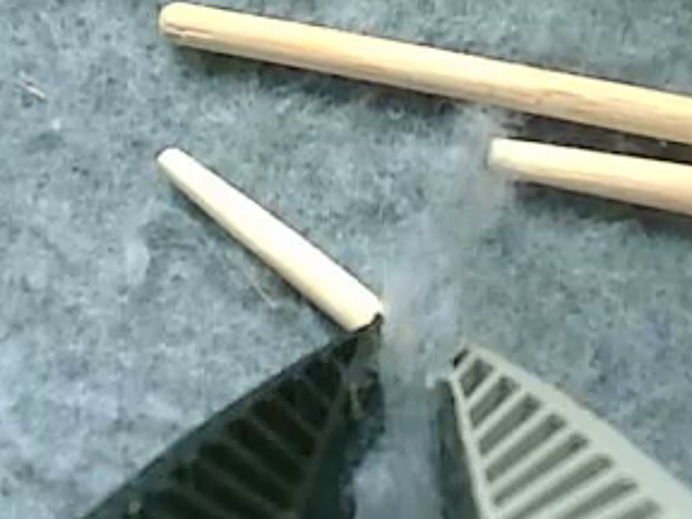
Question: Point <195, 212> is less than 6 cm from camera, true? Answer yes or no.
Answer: No.

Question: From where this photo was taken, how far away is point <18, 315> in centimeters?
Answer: 15.6 cm.

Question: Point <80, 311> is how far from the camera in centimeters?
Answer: 15.3 cm.

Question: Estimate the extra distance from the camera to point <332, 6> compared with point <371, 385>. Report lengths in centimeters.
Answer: 2.5 cm.

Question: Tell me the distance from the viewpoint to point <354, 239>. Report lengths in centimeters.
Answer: 14.5 cm.

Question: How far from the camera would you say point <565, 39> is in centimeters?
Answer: 13.9 cm.

